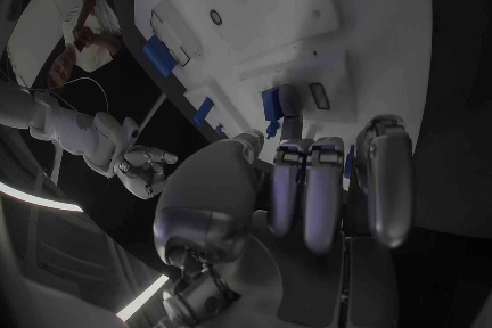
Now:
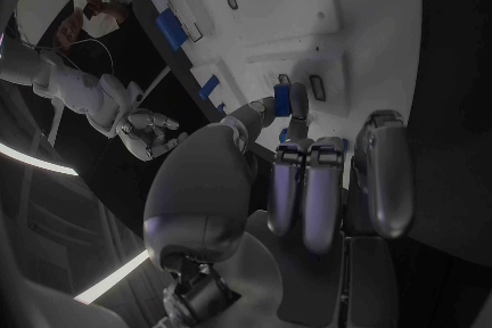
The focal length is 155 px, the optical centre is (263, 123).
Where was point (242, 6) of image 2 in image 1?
[226, 19]
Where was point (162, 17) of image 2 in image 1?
[149, 45]
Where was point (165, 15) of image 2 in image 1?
[152, 42]
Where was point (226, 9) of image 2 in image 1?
[210, 26]
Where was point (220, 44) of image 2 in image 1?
[210, 65]
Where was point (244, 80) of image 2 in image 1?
[239, 98]
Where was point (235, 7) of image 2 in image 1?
[219, 22]
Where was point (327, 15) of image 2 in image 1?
[323, 12]
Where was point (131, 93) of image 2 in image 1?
[127, 130]
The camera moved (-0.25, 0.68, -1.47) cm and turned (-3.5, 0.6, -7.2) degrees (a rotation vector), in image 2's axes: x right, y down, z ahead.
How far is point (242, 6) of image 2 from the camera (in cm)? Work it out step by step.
Match in image 1: (226, 19)
Lens distortion: too large to triangulate
Depth ≈ 12.1 cm
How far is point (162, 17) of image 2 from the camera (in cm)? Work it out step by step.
Match in image 1: (149, 45)
Lens distortion: too large to triangulate
Depth ≈ 20.7 cm
